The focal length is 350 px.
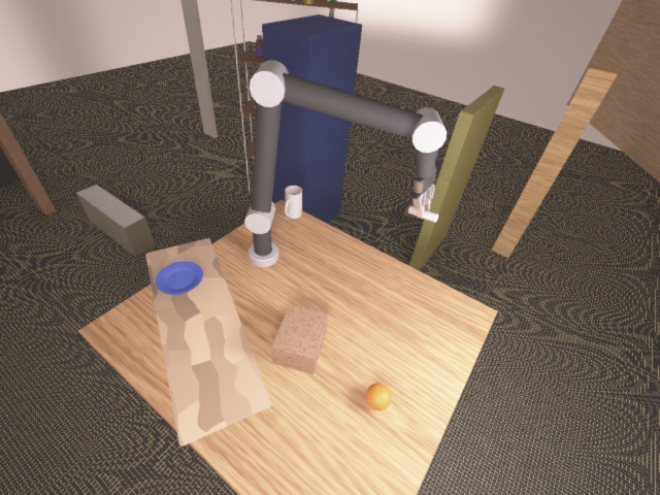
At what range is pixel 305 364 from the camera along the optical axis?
2.906 feet

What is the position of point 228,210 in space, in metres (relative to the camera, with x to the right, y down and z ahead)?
(-0.744, -0.268, 2.549)

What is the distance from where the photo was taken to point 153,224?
2.379m

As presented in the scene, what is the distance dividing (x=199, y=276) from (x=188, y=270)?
56 mm

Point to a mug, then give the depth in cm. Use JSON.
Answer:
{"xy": [293, 202], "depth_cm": 133.2}

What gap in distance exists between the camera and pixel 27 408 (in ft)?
4.811

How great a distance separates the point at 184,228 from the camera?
237.2 centimetres

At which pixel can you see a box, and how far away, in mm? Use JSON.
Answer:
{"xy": [299, 339], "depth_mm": 893}

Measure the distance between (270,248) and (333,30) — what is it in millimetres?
1148

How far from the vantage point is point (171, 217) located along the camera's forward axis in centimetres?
245.0

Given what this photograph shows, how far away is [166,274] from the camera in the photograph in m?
1.111

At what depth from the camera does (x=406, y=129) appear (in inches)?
33.13

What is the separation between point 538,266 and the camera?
236.2cm

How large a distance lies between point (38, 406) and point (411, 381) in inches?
62.51

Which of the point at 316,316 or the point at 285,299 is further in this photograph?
the point at 285,299

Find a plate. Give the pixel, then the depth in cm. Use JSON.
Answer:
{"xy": [178, 277], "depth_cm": 111.2}

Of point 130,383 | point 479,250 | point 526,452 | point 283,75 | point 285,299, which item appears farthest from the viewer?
point 479,250

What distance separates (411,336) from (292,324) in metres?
0.359

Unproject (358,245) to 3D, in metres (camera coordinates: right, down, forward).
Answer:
(0.105, -0.006, 1.295)
